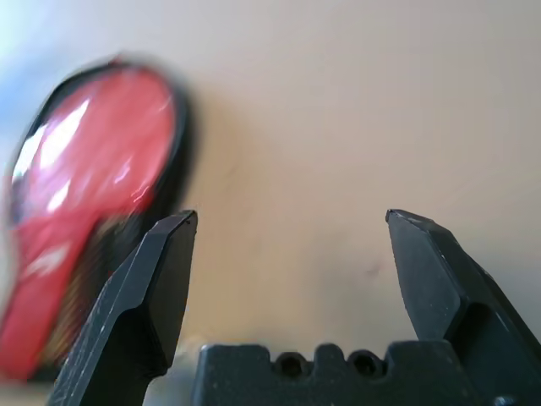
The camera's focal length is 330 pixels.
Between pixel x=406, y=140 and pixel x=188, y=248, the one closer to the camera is pixel x=188, y=248.
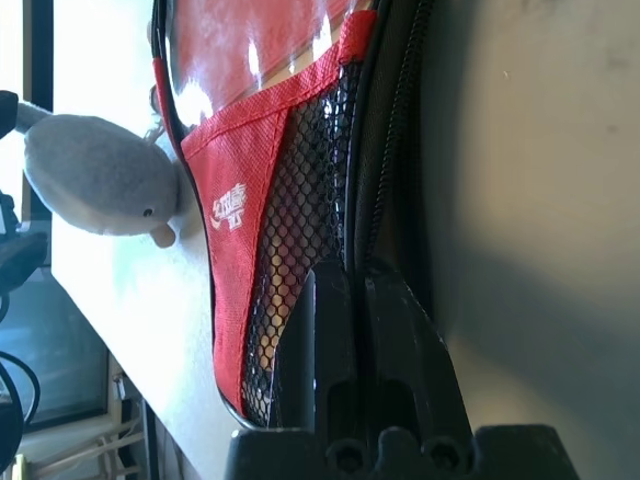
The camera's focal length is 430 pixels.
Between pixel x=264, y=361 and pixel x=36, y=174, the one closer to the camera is pixel x=264, y=361.
